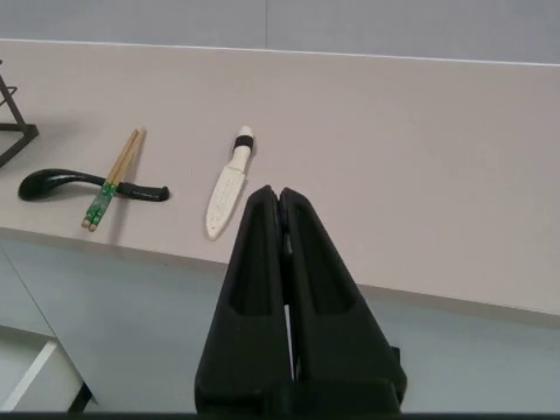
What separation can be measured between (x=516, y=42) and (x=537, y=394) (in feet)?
2.148

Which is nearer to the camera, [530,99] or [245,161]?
[245,161]

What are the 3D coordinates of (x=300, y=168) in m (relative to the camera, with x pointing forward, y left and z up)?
(0.399, -0.020, 0.043)

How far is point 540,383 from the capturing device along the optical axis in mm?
359

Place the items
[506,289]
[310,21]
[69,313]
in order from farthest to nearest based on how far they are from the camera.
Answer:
[310,21] > [69,313] > [506,289]

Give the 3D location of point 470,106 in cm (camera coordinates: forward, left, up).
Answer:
(52.7, -25.2, 13.8)

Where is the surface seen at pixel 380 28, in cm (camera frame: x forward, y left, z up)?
(75.7, -19.4, 35.4)

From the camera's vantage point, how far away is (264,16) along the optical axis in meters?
0.763

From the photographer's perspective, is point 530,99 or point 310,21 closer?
point 530,99

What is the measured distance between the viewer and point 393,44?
764 mm

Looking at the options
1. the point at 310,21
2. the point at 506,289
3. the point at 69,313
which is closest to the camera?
the point at 506,289

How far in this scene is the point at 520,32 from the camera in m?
0.745

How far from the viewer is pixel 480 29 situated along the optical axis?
0.748m

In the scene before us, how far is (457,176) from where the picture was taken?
40.3cm

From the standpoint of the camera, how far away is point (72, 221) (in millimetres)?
356

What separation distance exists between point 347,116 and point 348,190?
0.492ft

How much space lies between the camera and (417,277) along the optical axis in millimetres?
316

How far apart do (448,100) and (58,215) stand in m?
0.503

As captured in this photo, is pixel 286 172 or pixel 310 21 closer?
pixel 286 172

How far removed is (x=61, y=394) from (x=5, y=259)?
28.2 centimetres

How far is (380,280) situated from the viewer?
1.013ft

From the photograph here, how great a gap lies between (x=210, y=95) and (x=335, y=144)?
19.5 centimetres

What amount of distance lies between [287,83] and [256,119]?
0.375 ft
